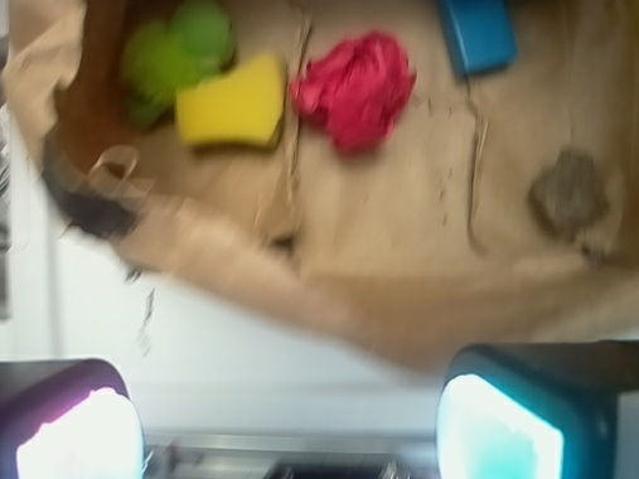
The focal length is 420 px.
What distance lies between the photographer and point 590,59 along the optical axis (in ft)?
0.78

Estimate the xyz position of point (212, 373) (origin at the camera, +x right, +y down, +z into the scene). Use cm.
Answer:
(-6.3, 8.0, 24.2)

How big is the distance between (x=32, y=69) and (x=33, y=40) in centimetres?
1.4

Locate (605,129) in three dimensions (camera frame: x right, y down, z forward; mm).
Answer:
(163, -62, 239)

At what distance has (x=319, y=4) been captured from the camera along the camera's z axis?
250 mm

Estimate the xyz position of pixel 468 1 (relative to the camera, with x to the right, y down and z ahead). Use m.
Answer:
(0.082, -0.130, 0.227)

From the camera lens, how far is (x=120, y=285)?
9.45 inches

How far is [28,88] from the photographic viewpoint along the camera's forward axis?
11.2 cm

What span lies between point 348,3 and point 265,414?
0.25 metres

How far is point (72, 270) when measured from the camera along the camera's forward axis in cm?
23.8

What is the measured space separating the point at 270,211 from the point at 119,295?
10.6cm

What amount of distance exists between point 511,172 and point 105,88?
237mm

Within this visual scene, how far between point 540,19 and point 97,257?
30.0 cm

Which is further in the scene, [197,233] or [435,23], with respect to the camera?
[435,23]

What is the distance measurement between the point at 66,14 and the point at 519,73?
0.778 ft

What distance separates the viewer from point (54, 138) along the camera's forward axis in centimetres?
10.3

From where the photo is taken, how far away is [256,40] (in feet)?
0.80

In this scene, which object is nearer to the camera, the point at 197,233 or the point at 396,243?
the point at 197,233

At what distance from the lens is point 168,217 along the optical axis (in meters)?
0.11

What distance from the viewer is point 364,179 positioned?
0.25 meters
